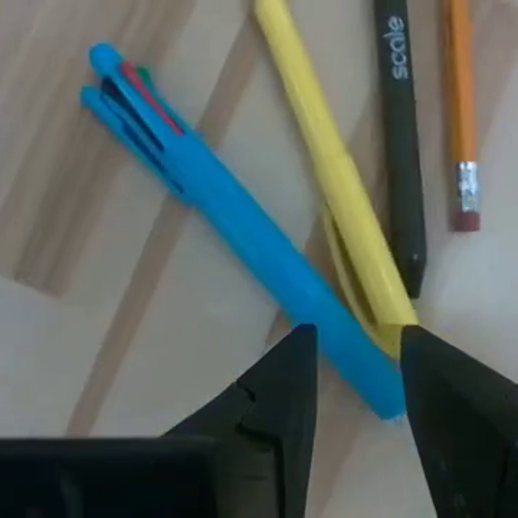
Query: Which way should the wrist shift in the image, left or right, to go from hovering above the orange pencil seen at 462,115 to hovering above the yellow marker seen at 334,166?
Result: Left
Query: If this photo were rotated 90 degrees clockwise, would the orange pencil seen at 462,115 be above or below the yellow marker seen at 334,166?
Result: Below
